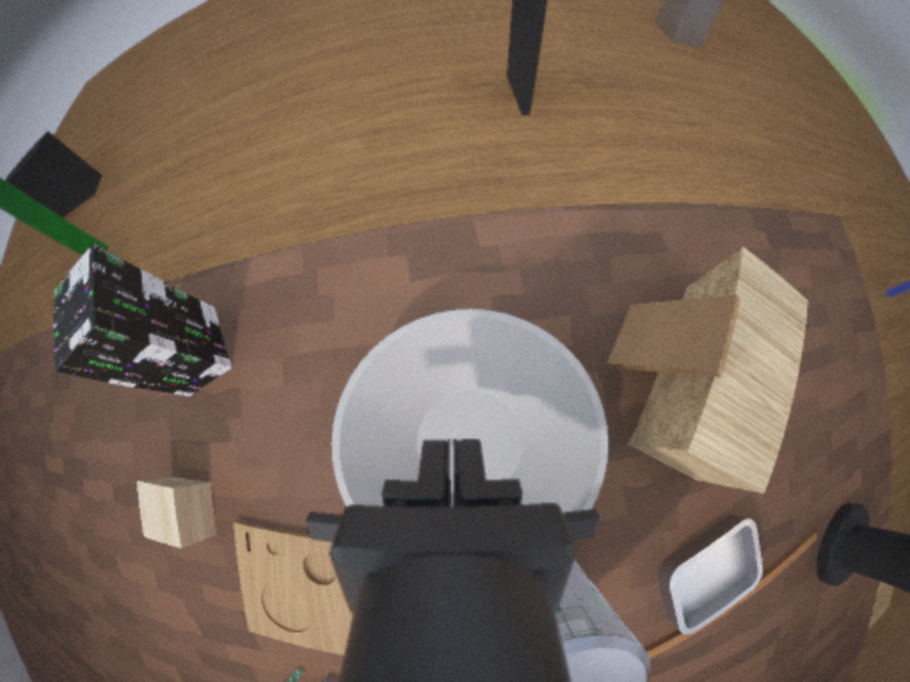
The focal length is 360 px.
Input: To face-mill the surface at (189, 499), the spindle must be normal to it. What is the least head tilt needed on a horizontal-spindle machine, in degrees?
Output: 0
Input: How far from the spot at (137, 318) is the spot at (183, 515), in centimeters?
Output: 14
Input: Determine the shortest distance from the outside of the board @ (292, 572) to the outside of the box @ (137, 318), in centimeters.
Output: 11
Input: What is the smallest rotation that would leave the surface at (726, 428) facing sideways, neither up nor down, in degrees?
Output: 90
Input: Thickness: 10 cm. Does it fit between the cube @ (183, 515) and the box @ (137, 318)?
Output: no
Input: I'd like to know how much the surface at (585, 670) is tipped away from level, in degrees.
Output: 0
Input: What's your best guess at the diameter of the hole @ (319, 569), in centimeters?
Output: 3
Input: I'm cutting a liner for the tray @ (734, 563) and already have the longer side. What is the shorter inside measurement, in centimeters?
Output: 6
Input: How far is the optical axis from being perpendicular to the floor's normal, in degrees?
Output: 77
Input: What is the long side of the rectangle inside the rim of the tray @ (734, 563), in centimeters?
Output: 8
